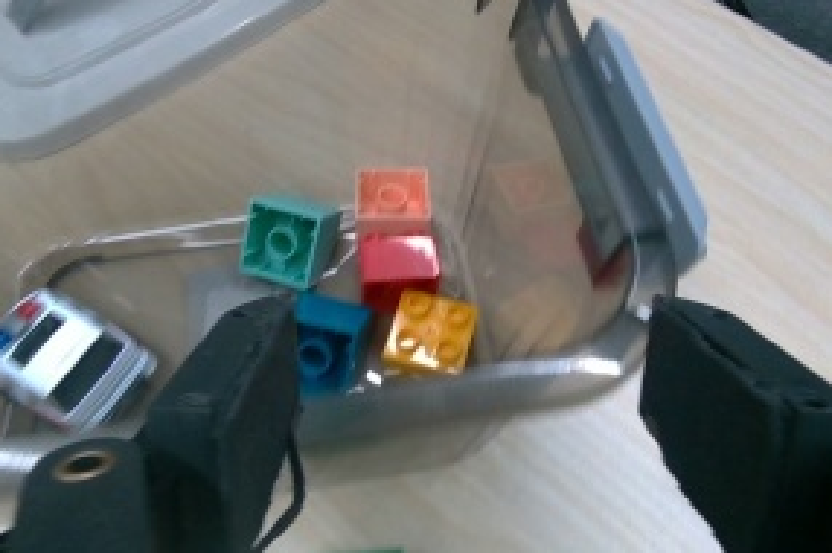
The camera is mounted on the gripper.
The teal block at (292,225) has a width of 1.4 inches.
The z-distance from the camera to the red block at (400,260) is 9.9 inches.
